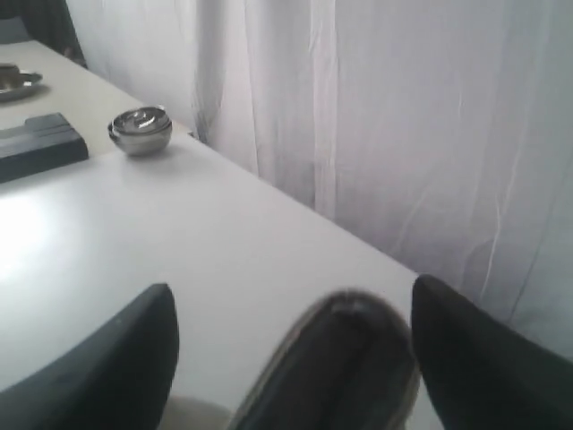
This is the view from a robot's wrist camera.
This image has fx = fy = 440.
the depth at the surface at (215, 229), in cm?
82.7 centimeters
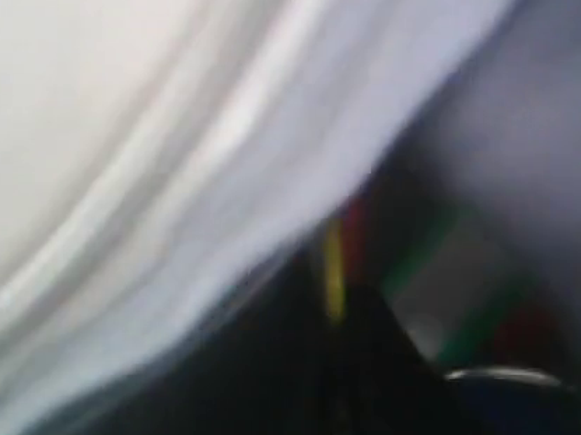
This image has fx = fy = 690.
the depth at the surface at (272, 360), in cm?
9.6 centimeters
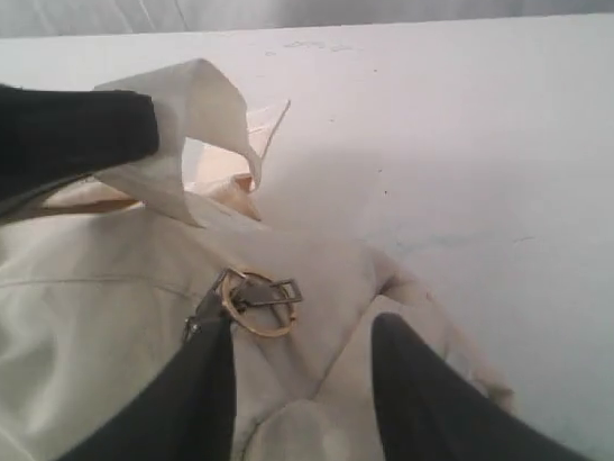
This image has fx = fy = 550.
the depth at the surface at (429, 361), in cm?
9.7 centimeters
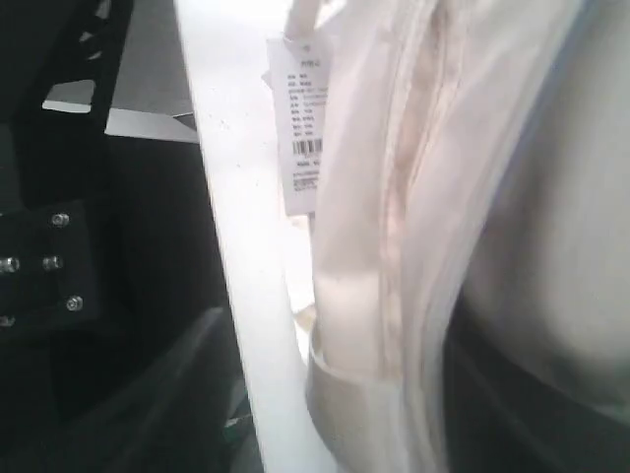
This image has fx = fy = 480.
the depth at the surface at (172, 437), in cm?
7.9 centimeters
